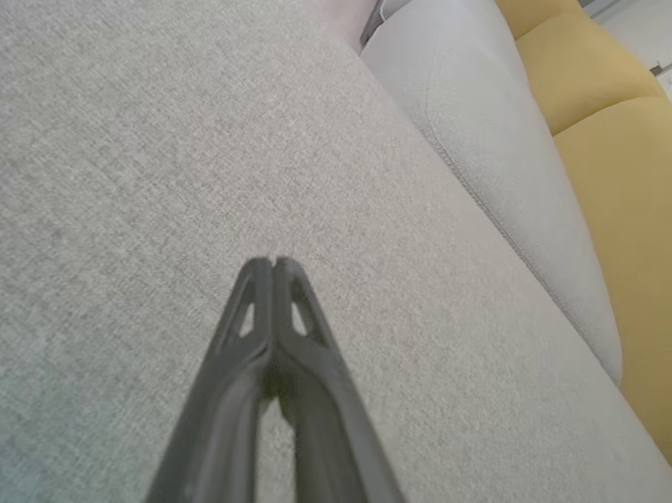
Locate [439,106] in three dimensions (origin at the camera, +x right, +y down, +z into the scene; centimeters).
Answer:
(13.7, -19.5, 67.3)

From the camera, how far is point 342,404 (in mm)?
68

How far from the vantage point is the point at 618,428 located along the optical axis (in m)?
0.415

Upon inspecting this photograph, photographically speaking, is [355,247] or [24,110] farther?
[355,247]

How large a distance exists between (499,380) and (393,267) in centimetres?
9.1

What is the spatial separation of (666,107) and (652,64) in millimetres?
952

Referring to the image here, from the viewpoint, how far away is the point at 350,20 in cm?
173.4

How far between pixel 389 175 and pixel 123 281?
0.191 meters

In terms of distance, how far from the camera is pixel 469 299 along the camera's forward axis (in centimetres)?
29.3

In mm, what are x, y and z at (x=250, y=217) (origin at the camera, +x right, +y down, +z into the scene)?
(-32, -13, 180)

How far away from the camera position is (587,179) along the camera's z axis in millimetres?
1352

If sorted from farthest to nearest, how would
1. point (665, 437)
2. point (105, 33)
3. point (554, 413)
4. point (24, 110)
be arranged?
point (665, 437), point (554, 413), point (105, 33), point (24, 110)

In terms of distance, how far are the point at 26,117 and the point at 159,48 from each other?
0.234 feet

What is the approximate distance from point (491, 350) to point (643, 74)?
1739 mm

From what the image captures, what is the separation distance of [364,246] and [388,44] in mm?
975

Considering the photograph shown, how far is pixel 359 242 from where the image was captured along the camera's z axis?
22.7cm

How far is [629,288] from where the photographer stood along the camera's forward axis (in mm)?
1015

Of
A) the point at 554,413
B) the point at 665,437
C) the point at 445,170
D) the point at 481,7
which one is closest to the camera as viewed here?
the point at 554,413

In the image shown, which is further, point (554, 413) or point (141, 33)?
point (554, 413)

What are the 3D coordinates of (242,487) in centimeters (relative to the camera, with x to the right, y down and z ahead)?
(-1.2, 3.1, 6.3)

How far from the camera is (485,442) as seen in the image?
9.26 inches

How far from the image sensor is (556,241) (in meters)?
0.735

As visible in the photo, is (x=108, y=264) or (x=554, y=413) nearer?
(x=108, y=264)
